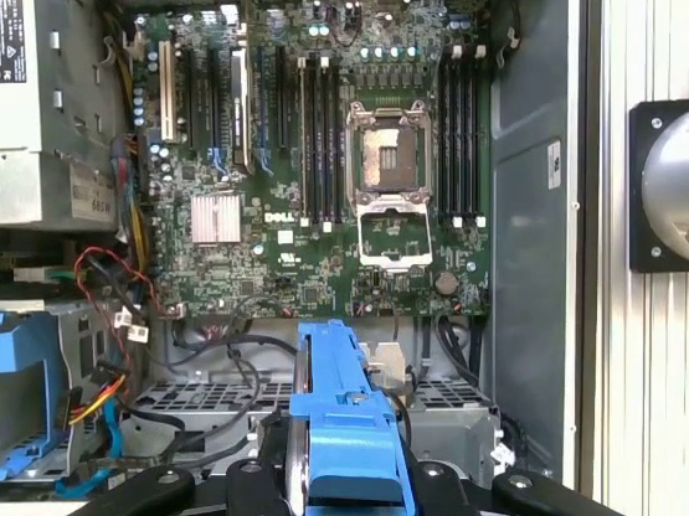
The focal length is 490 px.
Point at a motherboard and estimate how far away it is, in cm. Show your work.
Pixel: (312, 127)
Edges: (141, 152), (488, 150)
Span in pixels = sqrt((488 - 141)^2 + (152 - 150)^2) = 347 px
True span ≈ 31.6 cm
Depth = focal length * true span / span in pixels = 490 * 31.6 / 347 = 44.6 cm
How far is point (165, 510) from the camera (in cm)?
10.0
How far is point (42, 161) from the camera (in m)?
0.312
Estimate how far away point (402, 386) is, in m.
0.375
